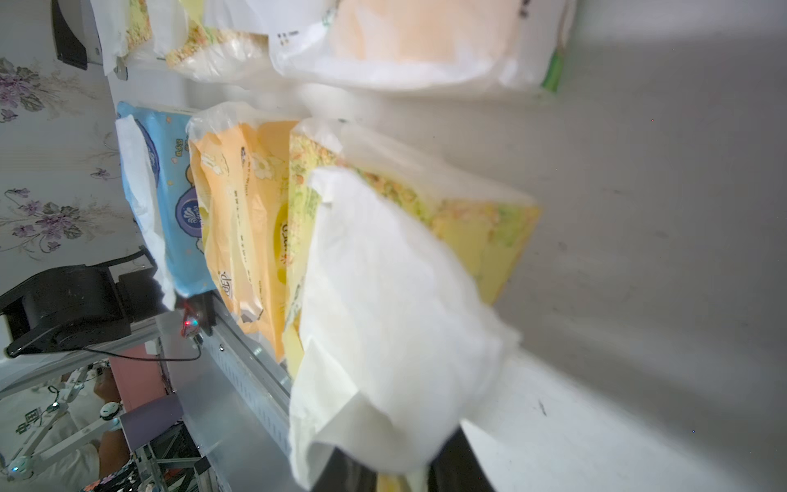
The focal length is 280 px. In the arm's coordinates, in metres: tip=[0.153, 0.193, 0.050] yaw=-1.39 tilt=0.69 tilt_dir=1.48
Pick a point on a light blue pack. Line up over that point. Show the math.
Light blue pack: at (162, 127)
Where the gripper would land: (458, 337)
Error right in the picture ≈ -0.199 m
Error up in the picture ≈ 0.091 m
Picture right, in the arm's axes = (cos(yaw), sin(yaw)) = (cos(-1.39), sin(-1.39)) = (0.180, -0.984)
Picture up, in the arm's axes = (-sin(yaw), cos(yaw)) = (0.984, 0.180)
Move = error right × picture right + error up × picture up = -0.199 × (0.180, -0.984) + 0.091 × (0.984, 0.180) = (0.054, 0.212) m
New position = tip + move = (0.153, 0.193) + (0.054, 0.212) = (0.207, 0.405) m
Distance to move = √(0.054² + 0.212²) = 0.219 m
Lined up before moving (within 0.02 m)? 0.219 ≥ 0.02, so no
